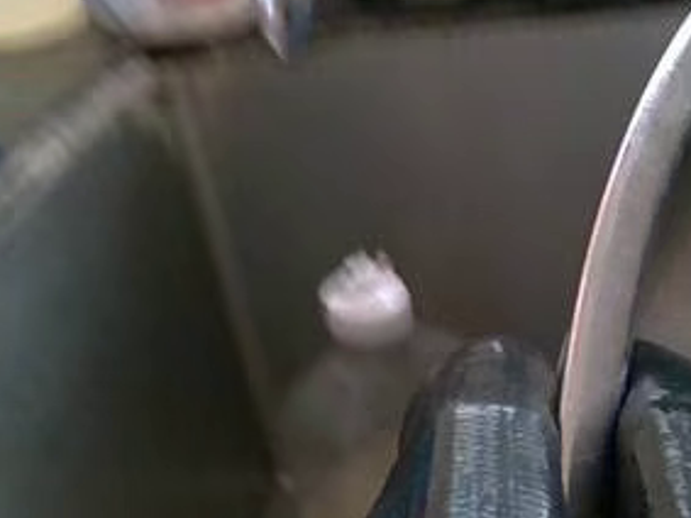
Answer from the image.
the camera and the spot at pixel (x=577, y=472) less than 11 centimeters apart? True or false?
true
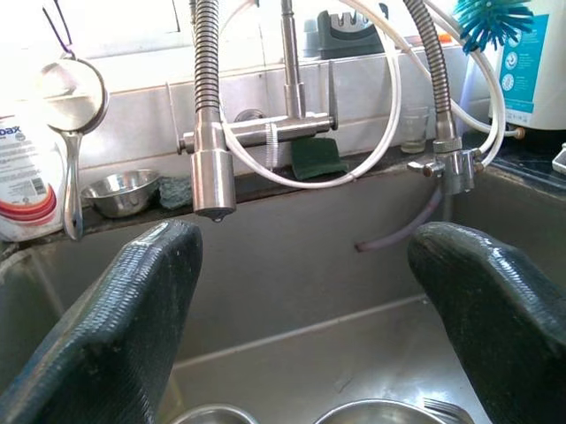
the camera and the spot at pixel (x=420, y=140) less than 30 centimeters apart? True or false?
false
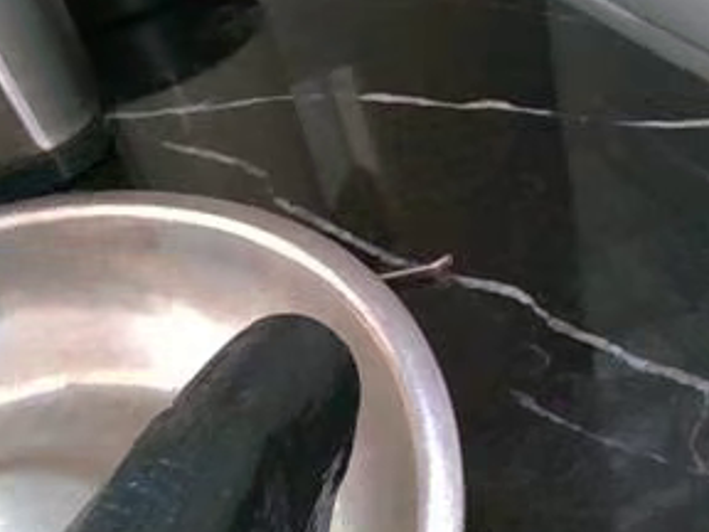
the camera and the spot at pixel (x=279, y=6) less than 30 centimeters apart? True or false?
false
